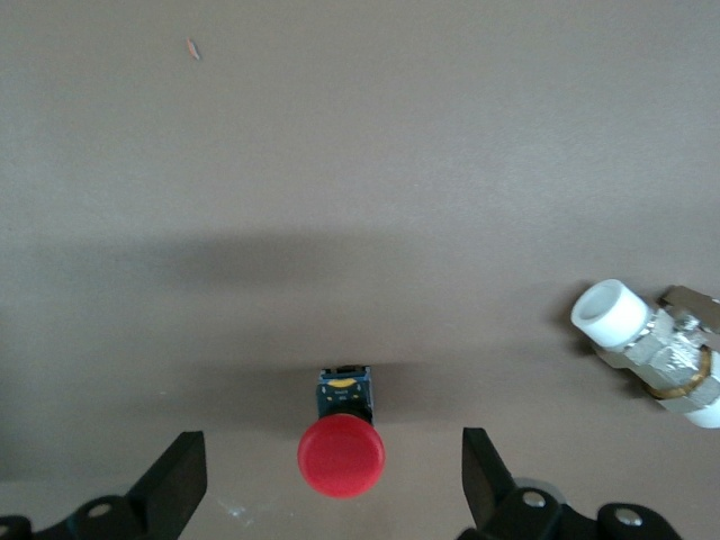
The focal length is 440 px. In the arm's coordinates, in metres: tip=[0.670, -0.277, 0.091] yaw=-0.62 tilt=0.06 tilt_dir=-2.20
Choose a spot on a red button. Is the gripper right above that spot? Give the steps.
Red button: pixel (341, 450)
Spot straight below the gripper: (346, 352)
Gap right in the picture ≈ 0.001 m
Gap up in the picture ≈ -0.020 m
Picture right, in the arm's axes = (cos(yaw), sin(yaw)) = (cos(-0.62), sin(-0.62)) = (0.814, -0.581)
Picture up, in the arm's axes = (-sin(yaw), cos(yaw)) = (0.581, 0.814)
Move = gap right × picture right + gap up × picture up = 0.001 × (0.814, -0.581) + (-0.020) × (0.581, 0.814) = (-0.011, -0.017) m
Target = tip + move = (0.670, -0.277) + (-0.011, -0.017) = (0.659, -0.294) m
Distance to move = √((-0.011)² + (-0.017)²) = 0.02025 m
Lined up (within 0.02 m)? 0.02025 ≥ 0.02, so no
